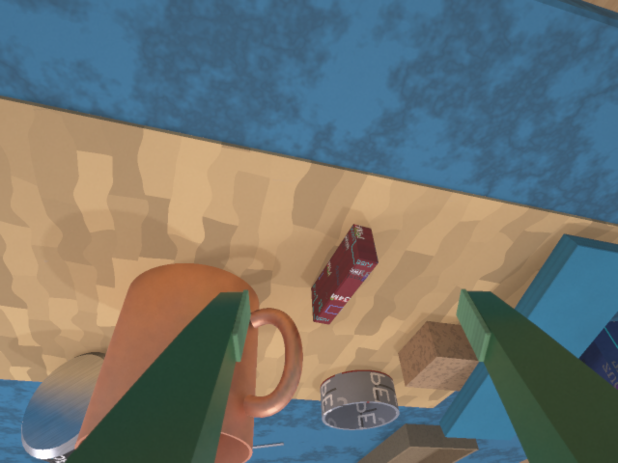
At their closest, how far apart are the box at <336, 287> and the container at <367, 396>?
4.9 inches
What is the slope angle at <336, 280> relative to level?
89 deg
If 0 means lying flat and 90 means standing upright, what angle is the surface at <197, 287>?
90 deg
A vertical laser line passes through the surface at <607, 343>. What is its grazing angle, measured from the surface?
0 deg
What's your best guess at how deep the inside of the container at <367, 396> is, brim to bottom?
1.0 inches
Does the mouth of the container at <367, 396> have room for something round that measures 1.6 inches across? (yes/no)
Yes
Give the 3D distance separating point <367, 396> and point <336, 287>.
6.4 inches
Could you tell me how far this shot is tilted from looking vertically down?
46 deg
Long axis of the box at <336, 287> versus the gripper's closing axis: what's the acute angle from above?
67 deg
